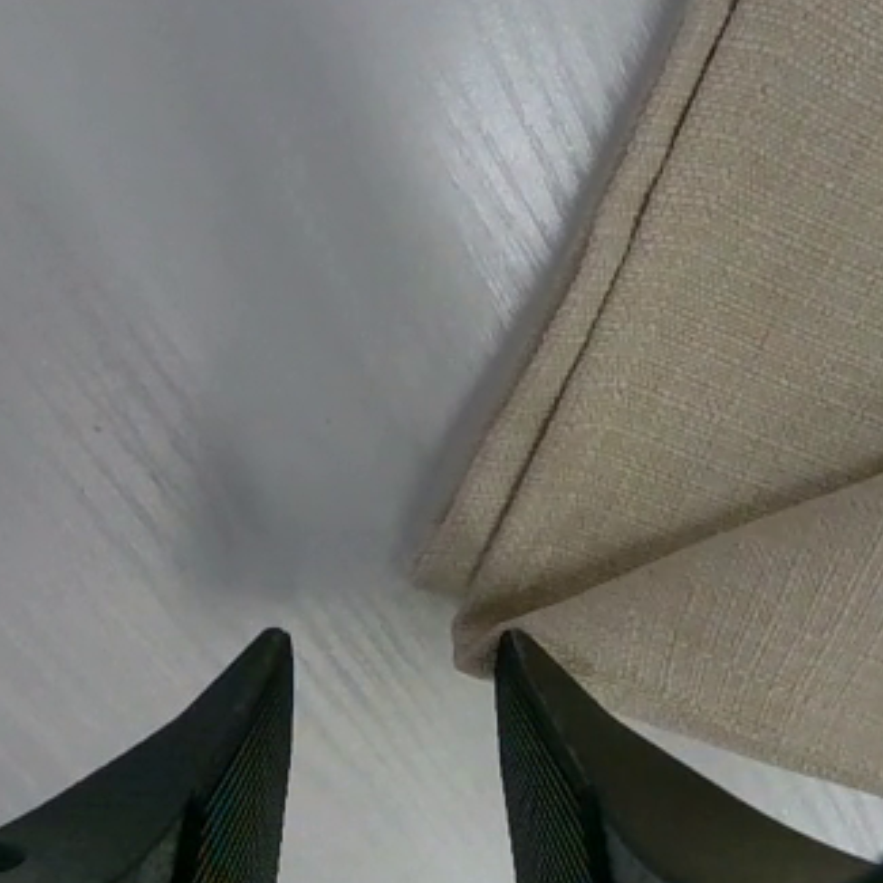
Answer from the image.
The lateral shift required before the jaws line up with the cloth at (876, 474) is 7.2 cm right.
Ignoring sideways offset, the cloth at (876, 474) is ahead of the fingertips along the gripper's axis by 2.5 cm.
